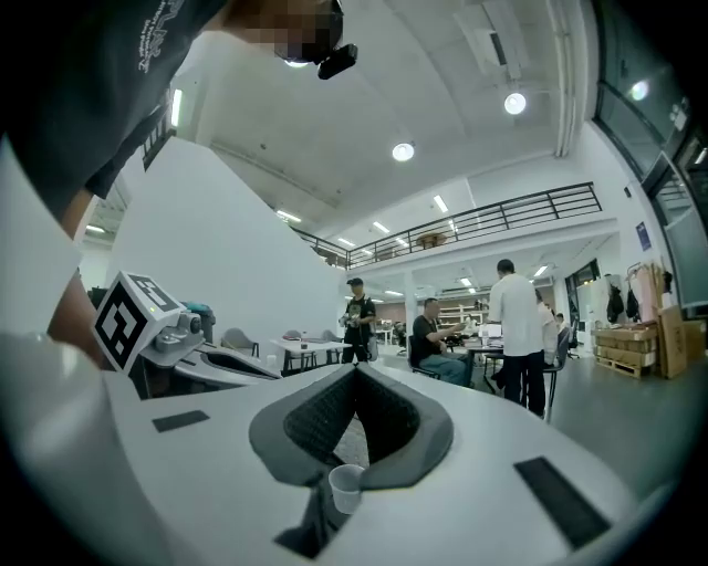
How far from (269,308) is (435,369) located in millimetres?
2479

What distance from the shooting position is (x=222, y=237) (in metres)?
2.033

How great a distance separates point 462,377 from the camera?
1.387 metres

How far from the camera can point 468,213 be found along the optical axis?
357.0 cm

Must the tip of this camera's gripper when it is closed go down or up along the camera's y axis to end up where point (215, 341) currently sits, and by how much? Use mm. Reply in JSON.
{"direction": "down", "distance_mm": 728}

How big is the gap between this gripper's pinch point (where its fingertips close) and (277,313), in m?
2.818

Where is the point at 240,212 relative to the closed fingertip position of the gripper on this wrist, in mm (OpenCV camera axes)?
(-1838, -1174, 2166)

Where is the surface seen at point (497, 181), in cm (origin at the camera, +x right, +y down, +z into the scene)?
(379.2, -268.4, 324.9)

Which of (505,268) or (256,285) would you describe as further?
(256,285)

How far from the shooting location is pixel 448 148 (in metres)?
3.738

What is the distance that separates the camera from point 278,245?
2767 mm

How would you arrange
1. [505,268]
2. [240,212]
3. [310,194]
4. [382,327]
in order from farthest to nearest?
1. [382,327]
2. [310,194]
3. [240,212]
4. [505,268]

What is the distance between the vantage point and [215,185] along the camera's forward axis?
192.6 centimetres

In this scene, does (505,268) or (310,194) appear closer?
(505,268)

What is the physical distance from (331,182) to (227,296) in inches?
215.72

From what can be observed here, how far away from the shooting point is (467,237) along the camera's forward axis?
379.2 cm

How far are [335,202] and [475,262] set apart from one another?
19.035 feet

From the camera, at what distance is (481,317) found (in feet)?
20.534

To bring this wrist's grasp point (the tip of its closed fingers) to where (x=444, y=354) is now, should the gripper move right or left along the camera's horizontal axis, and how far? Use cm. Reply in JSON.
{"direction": "right", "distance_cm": 112.7}

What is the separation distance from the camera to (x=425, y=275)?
188.28 inches

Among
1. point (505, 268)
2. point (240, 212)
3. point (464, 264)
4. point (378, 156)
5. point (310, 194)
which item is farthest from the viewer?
point (310, 194)

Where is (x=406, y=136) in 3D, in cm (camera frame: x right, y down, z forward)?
(145.2, -412.4, 372.3)

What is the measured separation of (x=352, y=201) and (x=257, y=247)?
15.795ft

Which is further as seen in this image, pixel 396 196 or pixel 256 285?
pixel 396 196

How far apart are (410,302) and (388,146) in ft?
15.027

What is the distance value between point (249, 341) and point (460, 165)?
6.310 m

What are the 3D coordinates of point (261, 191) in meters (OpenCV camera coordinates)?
(-3.856, -3.739, 5.879)
